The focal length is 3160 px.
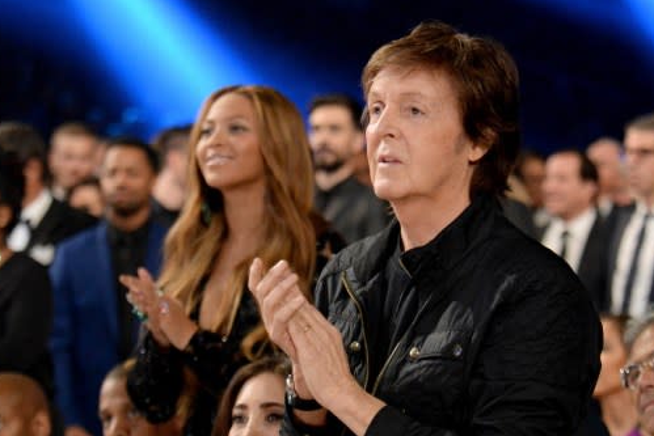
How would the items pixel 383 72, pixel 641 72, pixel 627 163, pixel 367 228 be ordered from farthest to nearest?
pixel 641 72, pixel 627 163, pixel 367 228, pixel 383 72

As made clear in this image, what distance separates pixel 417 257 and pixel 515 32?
57.5 ft

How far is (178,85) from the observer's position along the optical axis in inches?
881

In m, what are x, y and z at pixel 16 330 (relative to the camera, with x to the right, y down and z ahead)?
(-1.05, 0.38, 10.65)

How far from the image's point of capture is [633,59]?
21942 millimetres

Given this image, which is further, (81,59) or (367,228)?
(81,59)

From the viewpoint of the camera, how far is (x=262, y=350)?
25.6 ft

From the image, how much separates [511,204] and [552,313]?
7.91 m

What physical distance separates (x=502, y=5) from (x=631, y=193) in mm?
7042

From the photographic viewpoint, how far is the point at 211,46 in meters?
22.8

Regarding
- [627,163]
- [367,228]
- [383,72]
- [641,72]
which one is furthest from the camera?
[641,72]

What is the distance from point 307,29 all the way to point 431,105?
1827 cm

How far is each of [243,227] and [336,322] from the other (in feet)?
9.35

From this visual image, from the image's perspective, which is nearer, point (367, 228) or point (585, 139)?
point (367, 228)

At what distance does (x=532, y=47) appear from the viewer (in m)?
22.7

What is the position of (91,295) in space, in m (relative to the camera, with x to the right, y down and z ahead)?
(-0.91, 0.30, 12.21)

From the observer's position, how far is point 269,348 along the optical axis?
786cm

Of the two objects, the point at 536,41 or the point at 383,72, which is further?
the point at 536,41

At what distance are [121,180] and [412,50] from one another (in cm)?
768

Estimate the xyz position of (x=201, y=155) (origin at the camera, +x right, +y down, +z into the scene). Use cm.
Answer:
(-33, -16, 825)

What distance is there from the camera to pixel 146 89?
2261cm

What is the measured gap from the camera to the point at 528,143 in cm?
2280

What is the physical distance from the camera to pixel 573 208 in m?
15.4
